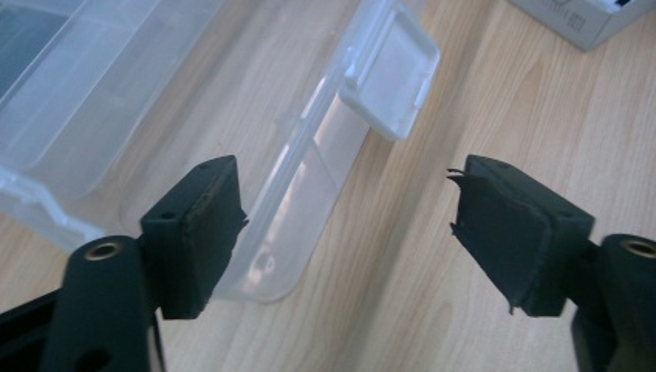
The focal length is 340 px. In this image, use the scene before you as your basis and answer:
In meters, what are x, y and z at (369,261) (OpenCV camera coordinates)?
(0.027, 0.050, 0.223)

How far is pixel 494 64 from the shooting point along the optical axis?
10.23 inches

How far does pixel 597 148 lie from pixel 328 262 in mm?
194

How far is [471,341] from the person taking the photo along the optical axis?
0.194m

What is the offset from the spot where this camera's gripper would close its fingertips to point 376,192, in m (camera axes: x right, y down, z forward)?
(0.025, 0.003, 0.128)

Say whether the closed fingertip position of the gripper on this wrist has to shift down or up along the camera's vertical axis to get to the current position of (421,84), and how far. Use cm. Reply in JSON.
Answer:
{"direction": "up", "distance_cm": 7.0}

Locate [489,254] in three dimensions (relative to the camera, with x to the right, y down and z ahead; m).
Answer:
(0.044, 0.019, 0.091)

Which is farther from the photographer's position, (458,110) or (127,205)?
(127,205)

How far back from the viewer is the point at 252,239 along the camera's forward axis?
246mm

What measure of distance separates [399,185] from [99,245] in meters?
0.195

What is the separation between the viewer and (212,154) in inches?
11.16

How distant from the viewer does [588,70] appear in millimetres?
242

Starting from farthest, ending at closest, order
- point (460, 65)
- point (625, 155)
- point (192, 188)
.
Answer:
point (460, 65)
point (625, 155)
point (192, 188)

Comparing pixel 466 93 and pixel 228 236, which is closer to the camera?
pixel 228 236

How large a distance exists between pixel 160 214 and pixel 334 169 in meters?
0.187

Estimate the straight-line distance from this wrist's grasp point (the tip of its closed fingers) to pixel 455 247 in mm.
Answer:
132

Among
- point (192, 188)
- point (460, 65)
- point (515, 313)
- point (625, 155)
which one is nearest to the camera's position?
point (192, 188)

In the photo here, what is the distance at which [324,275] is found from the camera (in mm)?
226

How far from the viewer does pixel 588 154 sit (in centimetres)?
22.0

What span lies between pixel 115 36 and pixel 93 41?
25mm

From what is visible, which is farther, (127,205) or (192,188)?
(127,205)

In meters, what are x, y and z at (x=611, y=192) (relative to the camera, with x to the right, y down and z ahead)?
(0.178, 0.004, 0.209)

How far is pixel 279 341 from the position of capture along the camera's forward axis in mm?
216

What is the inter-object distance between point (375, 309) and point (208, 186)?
0.159 meters

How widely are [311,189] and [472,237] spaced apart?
16.3 centimetres

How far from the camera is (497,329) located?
0.194 metres

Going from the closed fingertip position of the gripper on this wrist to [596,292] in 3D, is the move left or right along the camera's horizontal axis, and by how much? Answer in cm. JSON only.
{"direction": "right", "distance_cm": 4.2}
